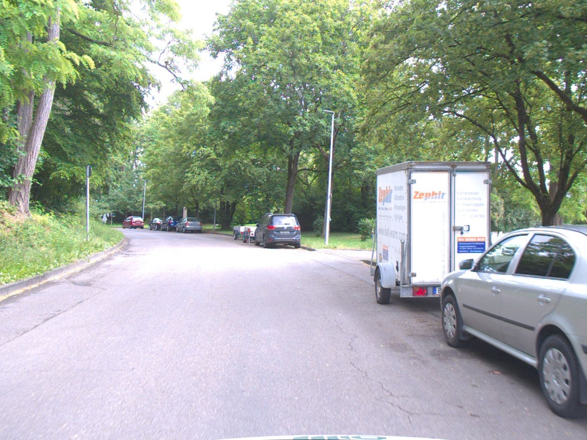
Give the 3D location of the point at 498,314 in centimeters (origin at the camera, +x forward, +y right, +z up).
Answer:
(579, 202, -89)

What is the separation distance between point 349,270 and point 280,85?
54.4 ft

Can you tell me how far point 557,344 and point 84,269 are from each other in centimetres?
1338

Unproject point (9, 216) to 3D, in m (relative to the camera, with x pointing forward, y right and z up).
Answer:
(17.32, -8.20, 0.11)

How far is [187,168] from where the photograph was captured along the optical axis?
184 feet

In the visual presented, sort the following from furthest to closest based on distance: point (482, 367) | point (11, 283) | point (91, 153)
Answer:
point (91, 153)
point (11, 283)
point (482, 367)

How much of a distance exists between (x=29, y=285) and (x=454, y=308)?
8597 millimetres

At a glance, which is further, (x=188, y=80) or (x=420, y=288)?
(x=188, y=80)

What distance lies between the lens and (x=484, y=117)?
15020mm

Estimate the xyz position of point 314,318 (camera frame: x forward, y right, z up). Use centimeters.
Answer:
(889, 31, -140)

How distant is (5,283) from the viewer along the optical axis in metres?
10.9

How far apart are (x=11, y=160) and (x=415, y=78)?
1211 cm

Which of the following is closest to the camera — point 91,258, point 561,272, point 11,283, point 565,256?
point 565,256

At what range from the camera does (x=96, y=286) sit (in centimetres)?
1250

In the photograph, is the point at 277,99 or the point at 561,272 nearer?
the point at 561,272

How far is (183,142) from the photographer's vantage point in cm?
5753

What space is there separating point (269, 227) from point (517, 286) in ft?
75.4

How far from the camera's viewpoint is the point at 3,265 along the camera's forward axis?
38.2ft

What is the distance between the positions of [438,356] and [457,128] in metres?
13.1

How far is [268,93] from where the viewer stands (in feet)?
104

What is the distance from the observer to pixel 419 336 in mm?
7741

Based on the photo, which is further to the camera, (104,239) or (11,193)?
(104,239)

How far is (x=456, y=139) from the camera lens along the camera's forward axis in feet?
60.8
